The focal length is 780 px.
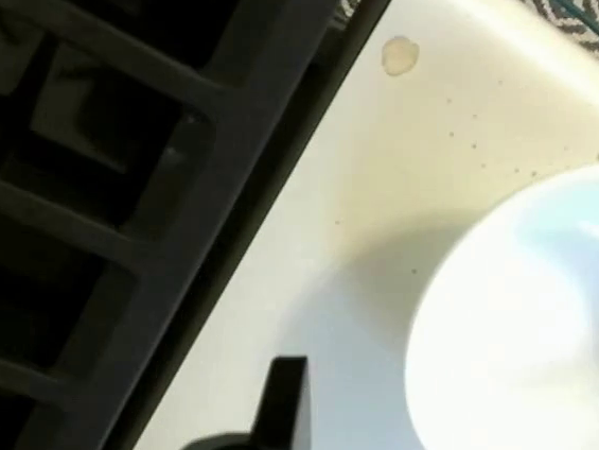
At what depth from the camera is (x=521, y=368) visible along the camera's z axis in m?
0.312

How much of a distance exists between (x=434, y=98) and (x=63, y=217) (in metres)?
0.128

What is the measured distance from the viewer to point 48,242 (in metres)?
0.272

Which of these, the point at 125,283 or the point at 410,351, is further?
the point at 410,351

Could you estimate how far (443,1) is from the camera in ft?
0.859

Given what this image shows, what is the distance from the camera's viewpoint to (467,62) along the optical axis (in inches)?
10.59

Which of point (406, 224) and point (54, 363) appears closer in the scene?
point (54, 363)

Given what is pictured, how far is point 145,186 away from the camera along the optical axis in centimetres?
23.6

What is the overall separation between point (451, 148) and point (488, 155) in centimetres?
1.5

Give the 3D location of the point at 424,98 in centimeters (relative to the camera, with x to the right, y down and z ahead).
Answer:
(4.4, -4.4, 27.1)

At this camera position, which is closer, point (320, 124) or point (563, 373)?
point (320, 124)

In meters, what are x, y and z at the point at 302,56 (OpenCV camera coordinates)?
(0.001, -0.049, 0.232)

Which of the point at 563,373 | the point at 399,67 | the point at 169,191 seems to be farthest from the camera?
the point at 563,373

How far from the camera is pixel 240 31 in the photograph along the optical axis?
0.759 feet

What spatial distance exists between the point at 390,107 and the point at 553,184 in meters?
0.065

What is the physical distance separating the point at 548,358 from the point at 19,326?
0.667 feet

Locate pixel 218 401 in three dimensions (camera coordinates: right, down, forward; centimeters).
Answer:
(-3.0, 6.7, 29.6)

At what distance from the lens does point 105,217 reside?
0.250 metres

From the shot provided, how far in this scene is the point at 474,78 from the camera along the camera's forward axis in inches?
10.67

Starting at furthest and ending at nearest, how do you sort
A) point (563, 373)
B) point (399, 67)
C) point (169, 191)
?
point (563, 373) > point (399, 67) > point (169, 191)

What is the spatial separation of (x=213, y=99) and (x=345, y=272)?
0.090 m

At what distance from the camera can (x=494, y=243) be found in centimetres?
28.8

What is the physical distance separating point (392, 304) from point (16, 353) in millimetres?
135
